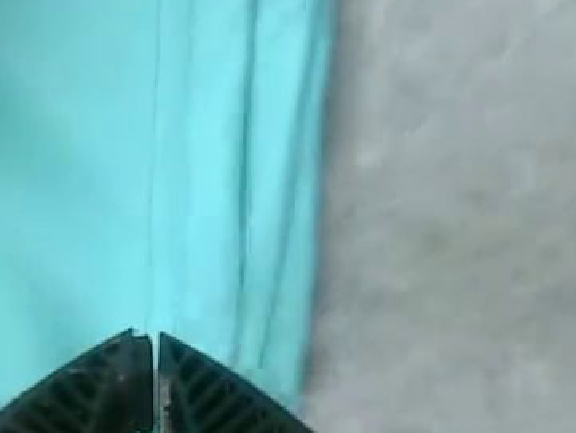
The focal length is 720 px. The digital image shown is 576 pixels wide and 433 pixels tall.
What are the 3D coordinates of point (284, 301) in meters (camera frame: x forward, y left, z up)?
(0.157, 0.001, -0.018)

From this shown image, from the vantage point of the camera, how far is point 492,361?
177 millimetres

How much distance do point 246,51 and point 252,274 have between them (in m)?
0.045

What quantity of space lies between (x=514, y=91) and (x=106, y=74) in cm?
8.7

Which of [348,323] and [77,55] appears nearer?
[77,55]

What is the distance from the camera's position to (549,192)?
17.0 cm

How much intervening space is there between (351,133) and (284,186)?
0.023 metres

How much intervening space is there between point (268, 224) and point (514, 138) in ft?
0.190

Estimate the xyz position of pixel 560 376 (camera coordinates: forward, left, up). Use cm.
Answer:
(17.9, -6.4, -3.8)

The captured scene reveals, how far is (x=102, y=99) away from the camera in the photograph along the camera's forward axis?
152mm

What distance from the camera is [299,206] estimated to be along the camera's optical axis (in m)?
0.155

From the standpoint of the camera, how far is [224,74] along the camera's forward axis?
0.480 feet

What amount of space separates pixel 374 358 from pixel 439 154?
50 millimetres

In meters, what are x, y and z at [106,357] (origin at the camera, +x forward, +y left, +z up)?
(0.120, 0.031, -0.024)

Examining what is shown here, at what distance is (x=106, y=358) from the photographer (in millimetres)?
119

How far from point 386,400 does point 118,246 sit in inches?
2.94

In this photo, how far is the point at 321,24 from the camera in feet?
0.490

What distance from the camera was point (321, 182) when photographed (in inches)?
6.43

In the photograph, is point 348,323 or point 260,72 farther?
point 348,323

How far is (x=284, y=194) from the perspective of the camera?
151 mm
